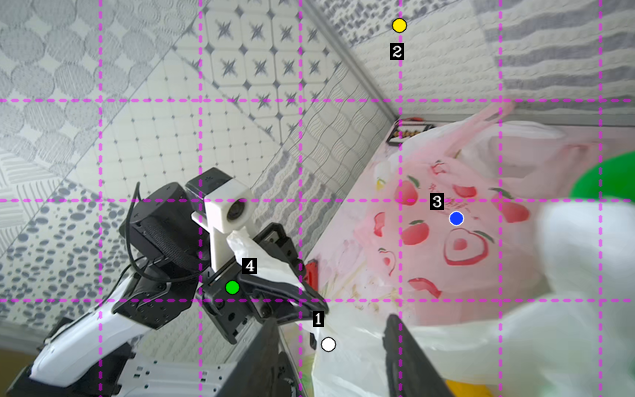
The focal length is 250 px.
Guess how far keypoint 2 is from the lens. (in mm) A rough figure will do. 542 mm
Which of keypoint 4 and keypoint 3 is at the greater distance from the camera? keypoint 3
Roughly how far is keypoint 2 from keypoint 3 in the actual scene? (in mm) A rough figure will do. 423 mm
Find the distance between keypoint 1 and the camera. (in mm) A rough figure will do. 211 mm
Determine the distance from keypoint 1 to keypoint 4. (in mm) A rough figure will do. 94 mm
